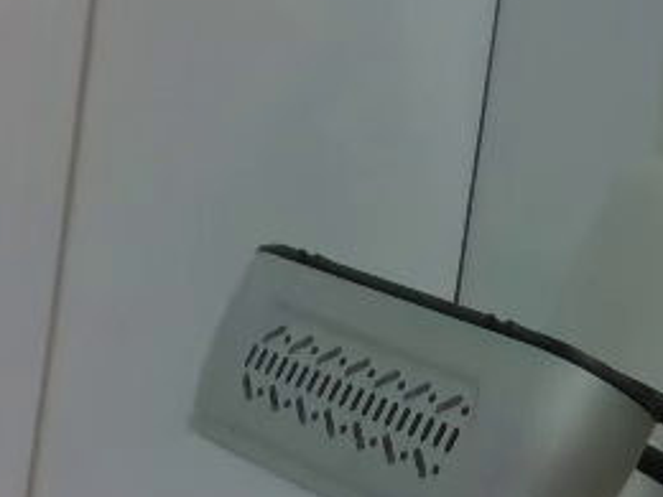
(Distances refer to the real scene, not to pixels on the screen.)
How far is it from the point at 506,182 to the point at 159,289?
0.330m

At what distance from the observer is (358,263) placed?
0.871 m

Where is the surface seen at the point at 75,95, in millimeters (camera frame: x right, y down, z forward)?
(-104, -62, 650)

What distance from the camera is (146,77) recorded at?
0.689 m

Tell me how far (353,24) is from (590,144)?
7.80 inches

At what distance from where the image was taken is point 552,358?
1.096 feet

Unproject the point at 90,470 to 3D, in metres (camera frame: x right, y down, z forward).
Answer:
(-0.104, 0.097, 0.684)

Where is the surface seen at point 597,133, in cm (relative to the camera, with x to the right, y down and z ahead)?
(16.4, -7.1, 95.4)

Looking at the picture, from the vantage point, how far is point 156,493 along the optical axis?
28.73 inches

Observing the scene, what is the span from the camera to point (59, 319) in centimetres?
65.7

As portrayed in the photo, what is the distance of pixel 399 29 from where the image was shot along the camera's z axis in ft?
2.891

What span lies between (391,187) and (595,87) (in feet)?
0.519

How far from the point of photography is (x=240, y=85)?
0.752 m

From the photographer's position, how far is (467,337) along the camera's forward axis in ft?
1.135

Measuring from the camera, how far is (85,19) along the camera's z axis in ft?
2.139

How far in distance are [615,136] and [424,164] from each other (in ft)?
0.403
